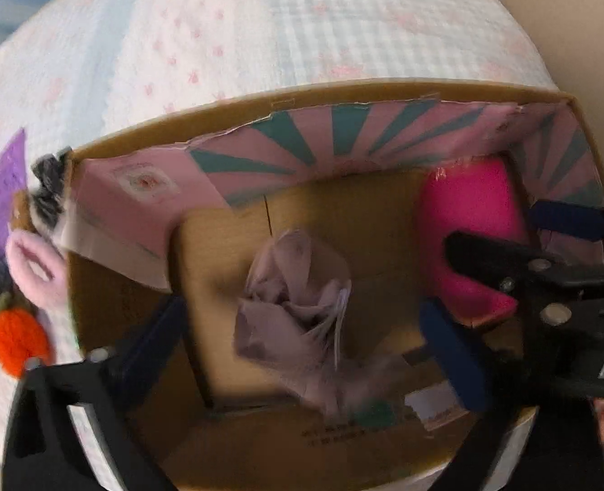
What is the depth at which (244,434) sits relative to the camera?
137mm

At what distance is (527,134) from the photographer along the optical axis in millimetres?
143

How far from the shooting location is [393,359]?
0.17 metres

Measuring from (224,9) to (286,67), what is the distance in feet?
0.42

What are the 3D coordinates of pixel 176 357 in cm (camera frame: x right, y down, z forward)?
(-8.0, 7.3, 15.6)

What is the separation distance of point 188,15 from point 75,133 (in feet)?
0.60

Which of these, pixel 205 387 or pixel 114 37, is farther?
pixel 114 37

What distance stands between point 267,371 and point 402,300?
102mm

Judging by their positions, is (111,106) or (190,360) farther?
(111,106)

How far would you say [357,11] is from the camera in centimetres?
22.2

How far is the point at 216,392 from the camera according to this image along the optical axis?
6.70 inches

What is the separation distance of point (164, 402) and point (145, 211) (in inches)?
4.47

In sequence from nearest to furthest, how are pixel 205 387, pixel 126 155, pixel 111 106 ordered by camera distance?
1. pixel 126 155
2. pixel 205 387
3. pixel 111 106

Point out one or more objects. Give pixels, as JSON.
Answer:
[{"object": "lilac cloth", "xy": [299, 294]}, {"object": "cardboard box", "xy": [258, 104]}]

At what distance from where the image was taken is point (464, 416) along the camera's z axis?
4.18 inches

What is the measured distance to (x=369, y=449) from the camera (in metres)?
0.11

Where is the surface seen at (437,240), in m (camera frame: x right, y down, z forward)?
(0.081, -0.002, 0.154)

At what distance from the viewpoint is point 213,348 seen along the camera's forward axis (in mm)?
175
